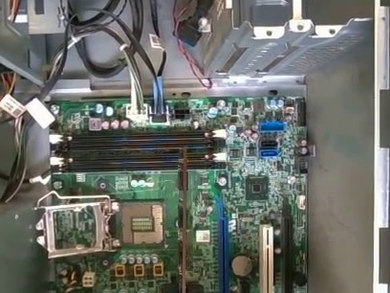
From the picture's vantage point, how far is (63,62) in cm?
30.4

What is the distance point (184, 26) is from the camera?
1.054ft

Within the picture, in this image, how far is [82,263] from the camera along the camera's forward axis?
0.348 m

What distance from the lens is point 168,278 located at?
35.5 cm

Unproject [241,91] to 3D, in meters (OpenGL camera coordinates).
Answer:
(0.043, 0.052, -0.372)

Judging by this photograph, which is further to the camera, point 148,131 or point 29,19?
point 148,131

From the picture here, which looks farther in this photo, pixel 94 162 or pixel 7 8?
pixel 94 162

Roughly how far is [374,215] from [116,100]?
0.773 ft

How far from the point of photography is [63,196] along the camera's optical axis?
1.086ft

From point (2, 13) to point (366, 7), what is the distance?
0.767 ft

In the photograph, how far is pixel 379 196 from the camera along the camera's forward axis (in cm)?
22.1

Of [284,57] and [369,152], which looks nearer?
[369,152]

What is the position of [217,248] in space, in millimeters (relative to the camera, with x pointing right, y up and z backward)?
(21, -98, -362)

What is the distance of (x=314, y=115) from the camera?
0.362 m

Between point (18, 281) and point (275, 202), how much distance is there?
0.786 ft

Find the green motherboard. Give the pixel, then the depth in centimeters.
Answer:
[251, 186], 36.6 centimeters

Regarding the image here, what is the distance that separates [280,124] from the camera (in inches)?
14.41

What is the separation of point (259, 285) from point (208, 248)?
2.41 inches
